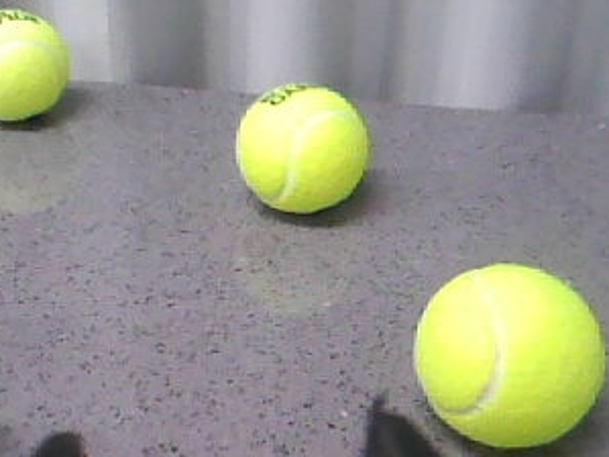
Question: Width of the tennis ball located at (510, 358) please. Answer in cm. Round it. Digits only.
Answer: 6

